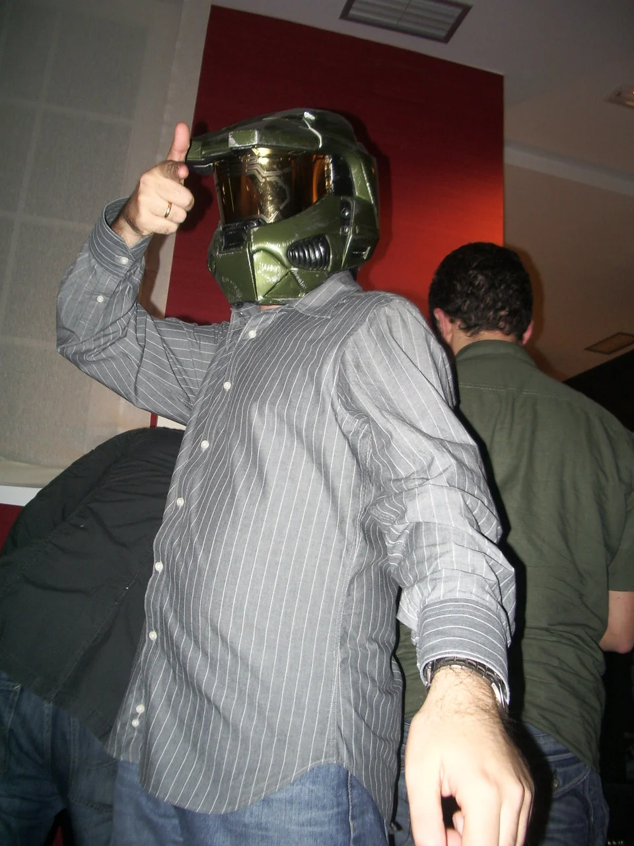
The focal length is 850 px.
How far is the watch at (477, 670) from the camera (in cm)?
68.0
